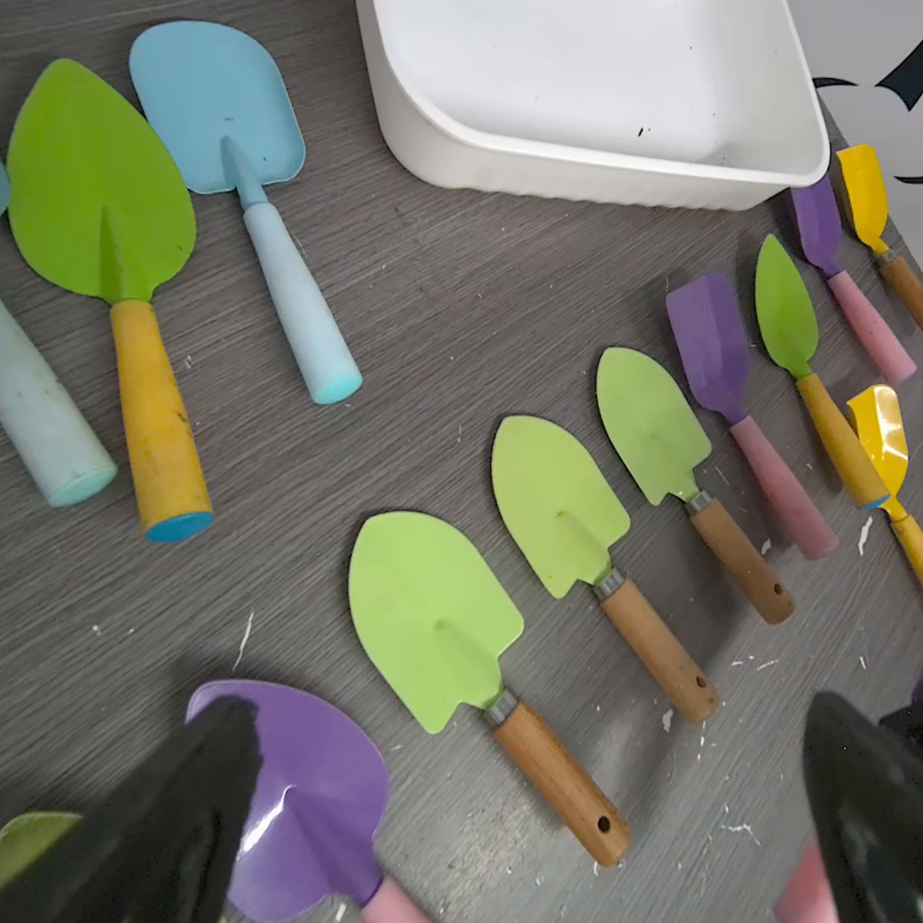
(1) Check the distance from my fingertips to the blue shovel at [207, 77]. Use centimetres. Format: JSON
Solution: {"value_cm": 33.5}
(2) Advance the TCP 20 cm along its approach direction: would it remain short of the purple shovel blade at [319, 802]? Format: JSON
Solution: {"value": false}
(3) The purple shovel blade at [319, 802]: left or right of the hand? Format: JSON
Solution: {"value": "left"}
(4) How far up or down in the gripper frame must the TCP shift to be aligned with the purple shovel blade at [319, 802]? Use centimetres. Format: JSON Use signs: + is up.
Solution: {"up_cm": -17.3}
